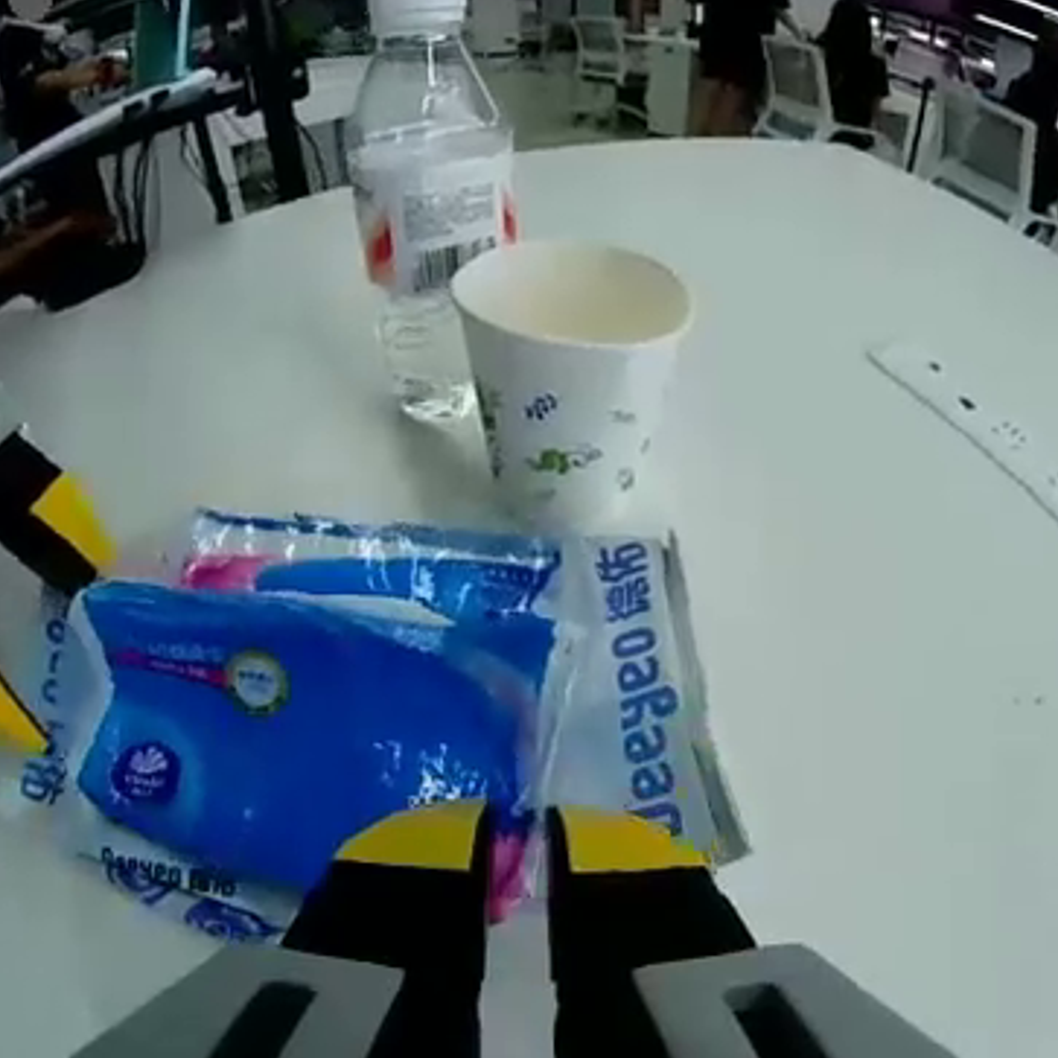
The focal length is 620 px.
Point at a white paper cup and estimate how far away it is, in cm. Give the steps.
Position in the image: (572, 322)
Edges: (476, 386), (665, 386)
Size in the image = 665 - 476 = 189 px
Real size ~ 5.4 cm
Depth = focal length * real size / size in the image = 620 * 5.4 / 189 = 17.7 cm
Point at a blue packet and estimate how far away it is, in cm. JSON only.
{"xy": [266, 727], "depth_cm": 13.2}
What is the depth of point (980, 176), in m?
1.430
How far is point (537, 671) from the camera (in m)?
0.141
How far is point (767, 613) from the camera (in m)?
0.186
